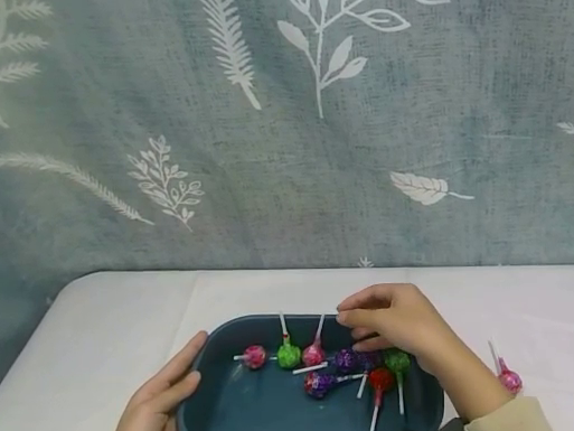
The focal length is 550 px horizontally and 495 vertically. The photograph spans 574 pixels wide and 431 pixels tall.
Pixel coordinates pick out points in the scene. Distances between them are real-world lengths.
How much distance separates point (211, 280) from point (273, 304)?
0.341 feet

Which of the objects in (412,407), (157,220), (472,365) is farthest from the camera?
(157,220)

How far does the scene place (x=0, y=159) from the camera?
25.63 inches

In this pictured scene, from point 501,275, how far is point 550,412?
8.31 inches

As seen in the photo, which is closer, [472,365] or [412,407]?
[472,365]

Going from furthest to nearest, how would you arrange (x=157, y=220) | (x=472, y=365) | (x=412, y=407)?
(x=157, y=220), (x=412, y=407), (x=472, y=365)

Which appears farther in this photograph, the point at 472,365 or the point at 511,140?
the point at 511,140

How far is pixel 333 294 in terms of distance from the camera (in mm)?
725

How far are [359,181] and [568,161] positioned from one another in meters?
0.242

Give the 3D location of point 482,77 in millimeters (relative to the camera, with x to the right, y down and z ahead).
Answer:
(194, -154, 528)

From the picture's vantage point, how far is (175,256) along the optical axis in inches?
30.96

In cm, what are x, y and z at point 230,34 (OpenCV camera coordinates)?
(-5.1, -18.8, 53.4)

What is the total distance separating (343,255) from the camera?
73.7cm

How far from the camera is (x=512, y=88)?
52.9cm

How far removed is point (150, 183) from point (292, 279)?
0.225 meters

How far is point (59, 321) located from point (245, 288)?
0.729ft

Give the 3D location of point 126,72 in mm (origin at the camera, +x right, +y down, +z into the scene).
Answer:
(-153, -156, 581)

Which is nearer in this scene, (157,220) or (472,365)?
(472,365)

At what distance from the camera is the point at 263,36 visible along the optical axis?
0.516 m

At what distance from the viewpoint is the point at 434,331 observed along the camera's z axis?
1.471ft

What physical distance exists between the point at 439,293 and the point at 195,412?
315 mm

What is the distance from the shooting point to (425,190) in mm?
618

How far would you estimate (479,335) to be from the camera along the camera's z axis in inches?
24.42
